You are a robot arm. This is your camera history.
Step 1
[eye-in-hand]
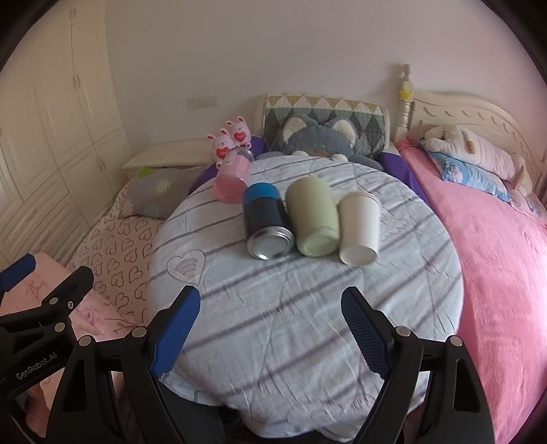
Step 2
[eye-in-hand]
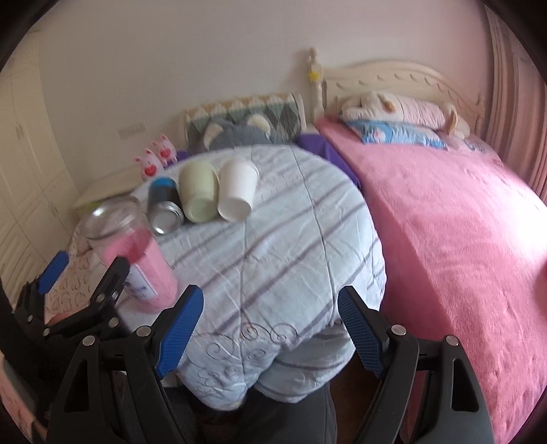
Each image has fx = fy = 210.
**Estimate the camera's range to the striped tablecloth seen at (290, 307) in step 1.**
Somewhere near 24.7 cm.

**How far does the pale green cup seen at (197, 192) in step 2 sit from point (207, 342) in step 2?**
About 22.1 cm.

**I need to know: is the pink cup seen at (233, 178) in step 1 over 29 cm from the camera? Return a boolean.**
True

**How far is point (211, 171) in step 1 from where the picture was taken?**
82.6 cm from the camera.

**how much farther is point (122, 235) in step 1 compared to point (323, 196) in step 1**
Around 71.3 cm deeper.

